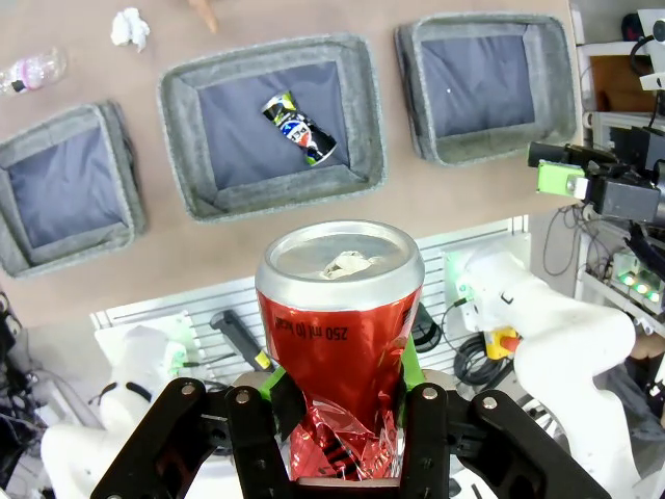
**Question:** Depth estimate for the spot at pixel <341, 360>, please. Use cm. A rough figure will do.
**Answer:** It's roughly 10 cm from the lens.

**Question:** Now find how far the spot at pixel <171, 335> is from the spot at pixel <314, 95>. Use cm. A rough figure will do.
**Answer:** About 59 cm.

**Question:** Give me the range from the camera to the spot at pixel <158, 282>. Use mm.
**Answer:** 594 mm, roughly.

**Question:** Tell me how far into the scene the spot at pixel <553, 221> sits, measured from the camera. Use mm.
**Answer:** Its depth is about 1723 mm.

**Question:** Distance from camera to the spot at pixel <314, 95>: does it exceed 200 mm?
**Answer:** Yes

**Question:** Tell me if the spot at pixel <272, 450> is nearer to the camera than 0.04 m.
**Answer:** No

